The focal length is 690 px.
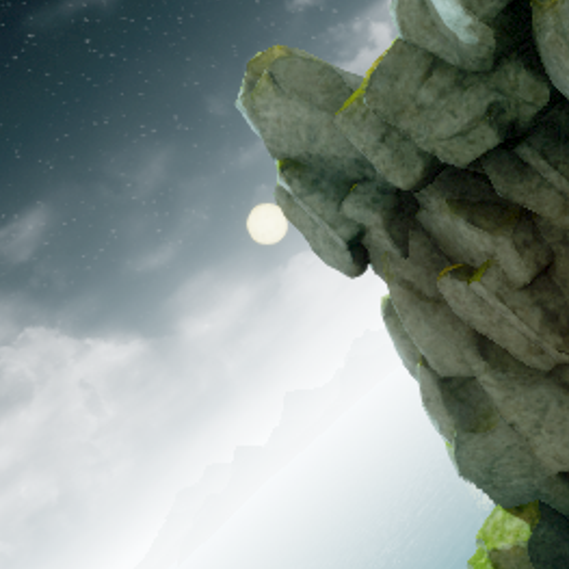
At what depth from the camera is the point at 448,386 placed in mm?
18080

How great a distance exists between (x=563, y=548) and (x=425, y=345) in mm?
6550

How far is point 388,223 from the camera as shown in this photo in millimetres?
17272

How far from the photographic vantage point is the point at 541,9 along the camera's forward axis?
1054cm

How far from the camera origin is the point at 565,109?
12608 mm

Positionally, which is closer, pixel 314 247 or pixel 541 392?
pixel 541 392

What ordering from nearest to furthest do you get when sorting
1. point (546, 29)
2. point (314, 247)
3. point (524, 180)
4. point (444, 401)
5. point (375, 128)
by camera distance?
point (546, 29)
point (524, 180)
point (375, 128)
point (444, 401)
point (314, 247)

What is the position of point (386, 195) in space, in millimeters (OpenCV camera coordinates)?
(2572, -2113, 17226)

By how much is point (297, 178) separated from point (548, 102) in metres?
7.34

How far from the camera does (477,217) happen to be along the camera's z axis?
602 inches

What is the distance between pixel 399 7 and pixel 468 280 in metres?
6.26

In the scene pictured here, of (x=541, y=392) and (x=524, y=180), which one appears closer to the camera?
(x=524, y=180)

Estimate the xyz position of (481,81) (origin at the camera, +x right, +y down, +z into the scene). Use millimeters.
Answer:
(3622, -3627, 12844)

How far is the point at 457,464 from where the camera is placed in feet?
60.6

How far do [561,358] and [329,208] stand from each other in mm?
6686

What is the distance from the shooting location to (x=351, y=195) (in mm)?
17453

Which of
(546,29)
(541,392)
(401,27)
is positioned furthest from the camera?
(541,392)

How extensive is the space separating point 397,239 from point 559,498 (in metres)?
8.25

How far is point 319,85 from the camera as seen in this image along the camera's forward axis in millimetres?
17693

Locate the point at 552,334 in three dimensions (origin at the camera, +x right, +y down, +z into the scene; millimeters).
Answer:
(6004, 1145, 15153)

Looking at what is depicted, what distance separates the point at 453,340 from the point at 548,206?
15.0 ft

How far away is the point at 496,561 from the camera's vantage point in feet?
58.6
